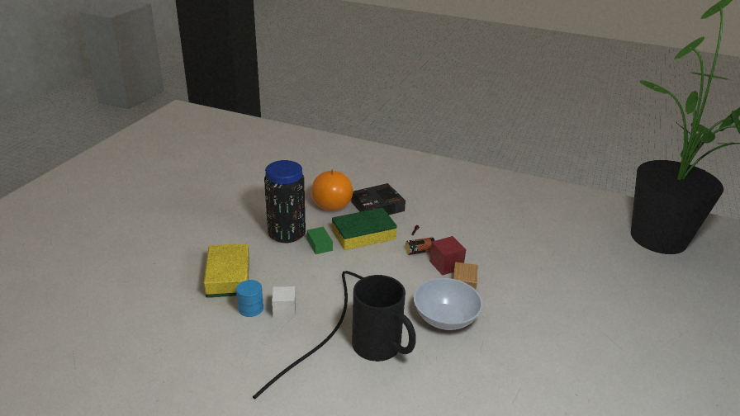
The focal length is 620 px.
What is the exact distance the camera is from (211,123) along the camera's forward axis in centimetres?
155.4

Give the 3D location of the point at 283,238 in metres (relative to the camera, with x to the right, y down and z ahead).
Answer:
(-0.157, 0.055, 1.125)

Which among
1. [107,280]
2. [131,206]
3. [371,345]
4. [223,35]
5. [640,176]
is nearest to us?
[371,345]

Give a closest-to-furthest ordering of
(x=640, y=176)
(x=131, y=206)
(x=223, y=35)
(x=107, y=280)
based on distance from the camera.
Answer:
(x=107, y=280), (x=640, y=176), (x=131, y=206), (x=223, y=35)

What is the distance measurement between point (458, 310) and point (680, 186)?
18.43 inches

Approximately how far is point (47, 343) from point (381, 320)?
494 mm

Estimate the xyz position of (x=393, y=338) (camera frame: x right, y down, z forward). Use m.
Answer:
(0.034, 0.187, 0.887)

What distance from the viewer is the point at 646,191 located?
1108mm

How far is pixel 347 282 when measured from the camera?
1.049 metres

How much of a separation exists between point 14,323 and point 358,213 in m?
0.592

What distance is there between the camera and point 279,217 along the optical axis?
3.612ft

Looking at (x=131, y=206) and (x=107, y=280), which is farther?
(x=131, y=206)

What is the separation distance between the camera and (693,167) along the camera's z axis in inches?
45.82

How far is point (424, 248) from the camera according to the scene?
3.649ft

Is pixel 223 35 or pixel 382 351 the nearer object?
pixel 382 351

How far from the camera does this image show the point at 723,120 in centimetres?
106.0

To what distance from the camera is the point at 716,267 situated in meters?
1.121

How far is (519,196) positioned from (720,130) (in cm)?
39.3

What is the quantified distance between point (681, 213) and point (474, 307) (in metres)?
0.423

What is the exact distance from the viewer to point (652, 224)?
3.691 ft

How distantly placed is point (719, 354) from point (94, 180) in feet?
3.943

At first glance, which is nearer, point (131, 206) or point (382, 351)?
point (382, 351)

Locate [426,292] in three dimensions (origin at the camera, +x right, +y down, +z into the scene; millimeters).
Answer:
(92, 137, 1001)
